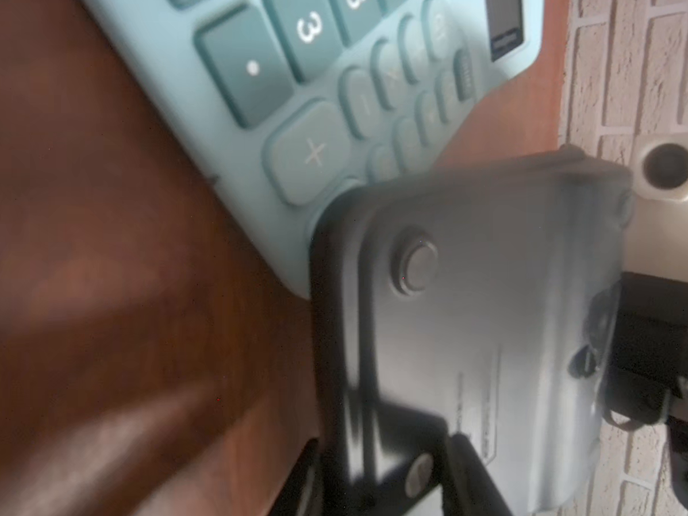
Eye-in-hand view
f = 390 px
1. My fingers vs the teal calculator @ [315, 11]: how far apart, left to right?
left 1.6 centimetres
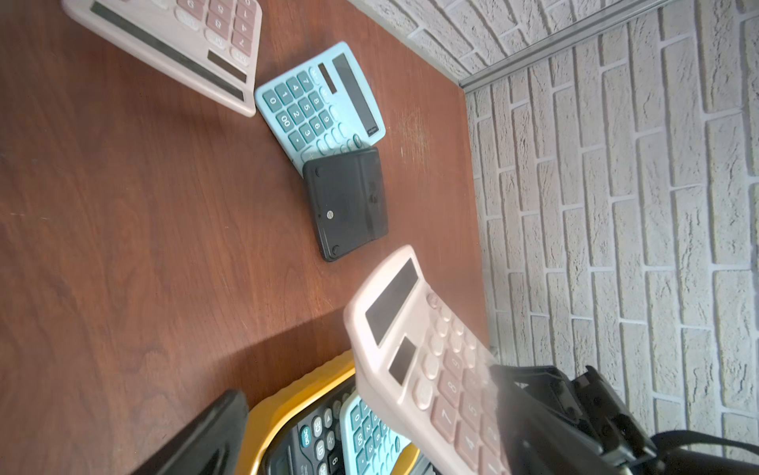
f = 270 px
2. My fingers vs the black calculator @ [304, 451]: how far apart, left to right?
left 6.4 centimetres
